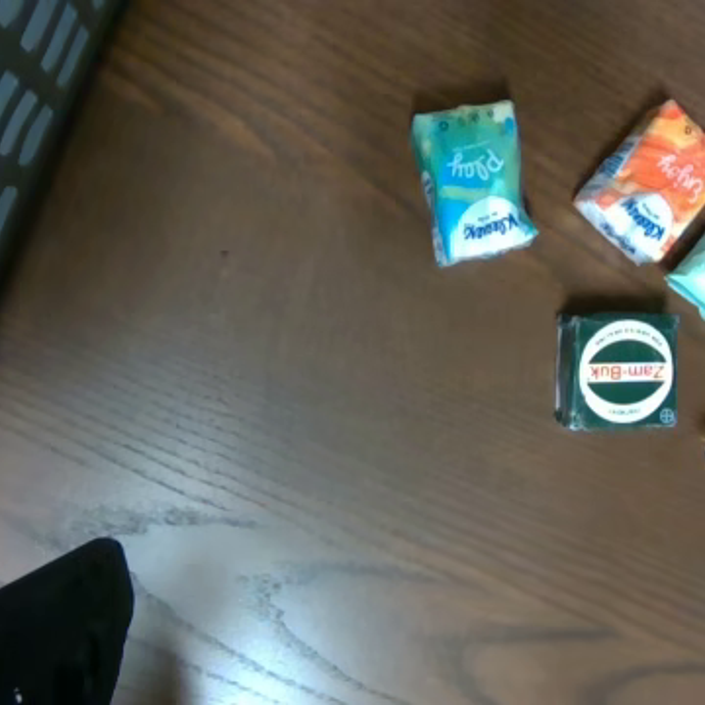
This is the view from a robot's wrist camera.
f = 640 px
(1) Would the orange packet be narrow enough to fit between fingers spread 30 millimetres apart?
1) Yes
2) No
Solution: 2) No
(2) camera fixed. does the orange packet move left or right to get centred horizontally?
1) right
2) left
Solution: 2) left
